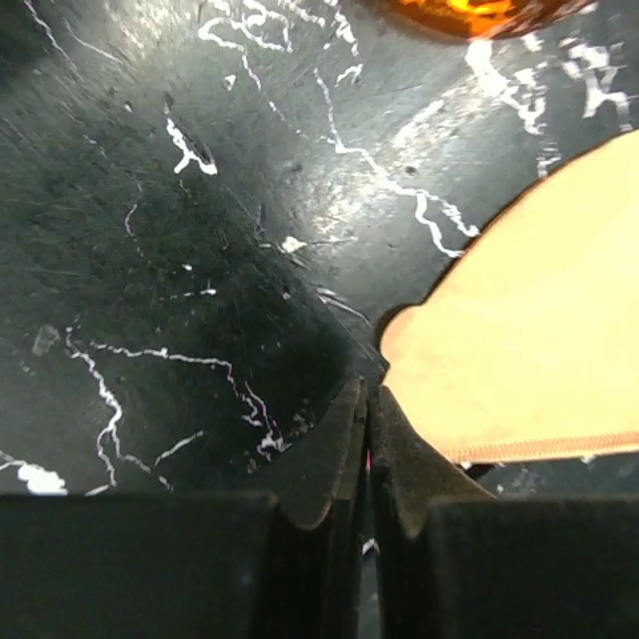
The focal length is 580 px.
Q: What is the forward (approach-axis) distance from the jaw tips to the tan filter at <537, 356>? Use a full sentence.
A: The gripper's remaining advance to be level with the tan filter at <537, 356> is 30 millimetres.
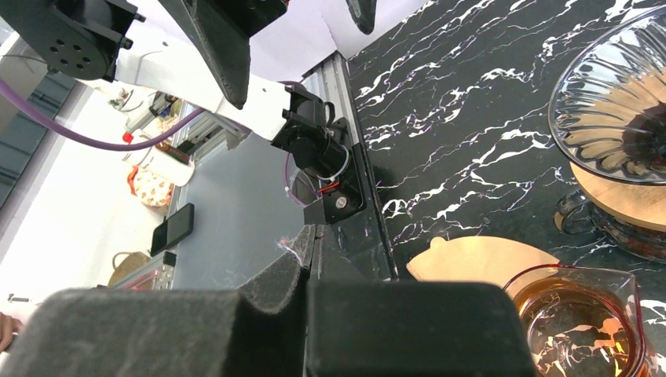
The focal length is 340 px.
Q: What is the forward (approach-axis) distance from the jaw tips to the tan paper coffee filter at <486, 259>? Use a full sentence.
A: The gripper's remaining advance to be level with the tan paper coffee filter at <486, 259> is 90 millimetres.
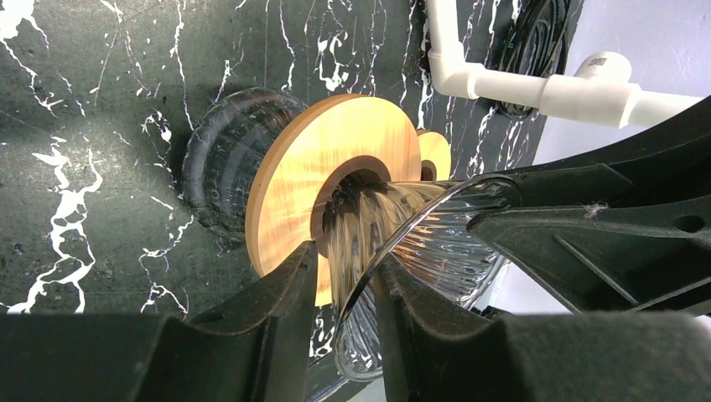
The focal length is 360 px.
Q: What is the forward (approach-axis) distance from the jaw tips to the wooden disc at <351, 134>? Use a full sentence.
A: The gripper's remaining advance to be level with the wooden disc at <351, 134> is 57 millimetres.
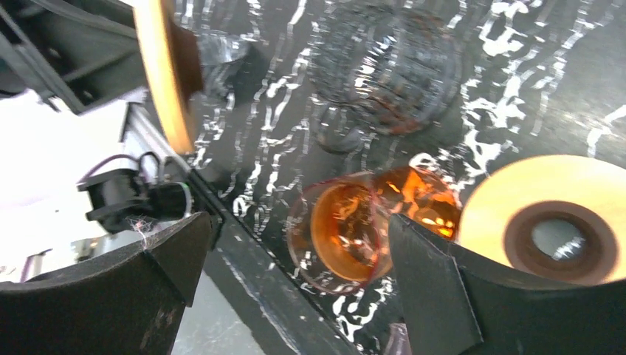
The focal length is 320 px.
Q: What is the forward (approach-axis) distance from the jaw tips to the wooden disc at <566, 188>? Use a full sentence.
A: The gripper's remaining advance to be level with the wooden disc at <566, 188> is 44 millimetres.
